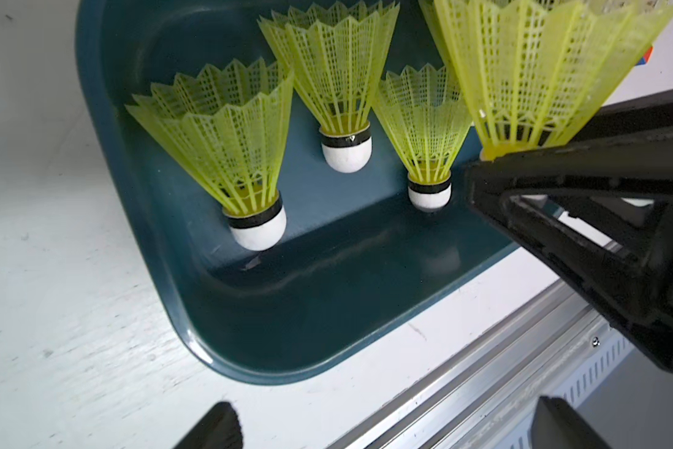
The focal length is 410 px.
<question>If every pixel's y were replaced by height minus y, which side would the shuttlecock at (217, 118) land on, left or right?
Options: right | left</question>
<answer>left</answer>
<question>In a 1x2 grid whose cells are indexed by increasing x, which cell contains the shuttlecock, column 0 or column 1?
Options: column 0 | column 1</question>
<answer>column 0</answer>
